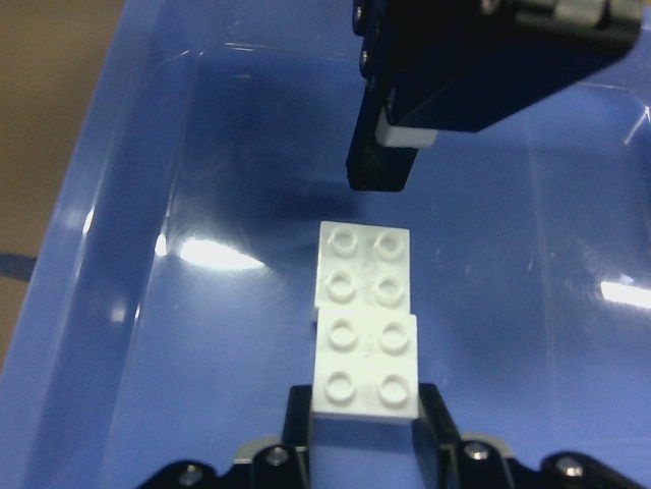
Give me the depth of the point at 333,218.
Roughly 190 millimeters

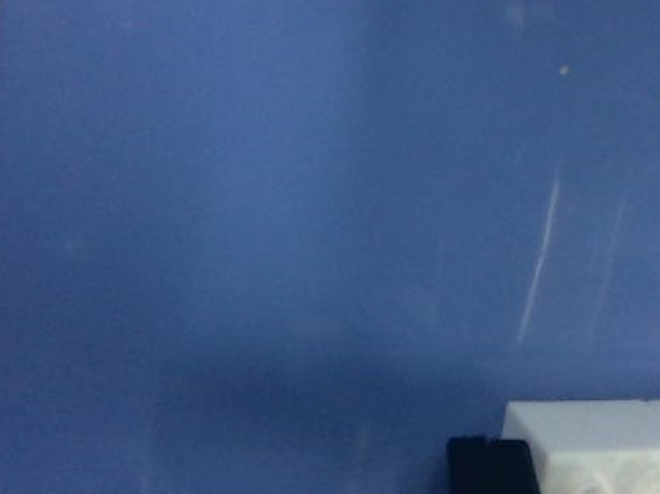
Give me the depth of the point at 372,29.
Roughly 138 millimeters

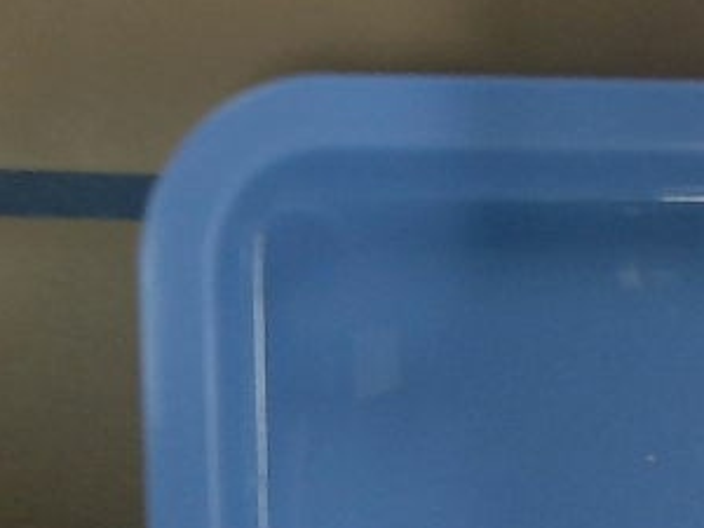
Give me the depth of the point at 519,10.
Roughly 250 millimeters

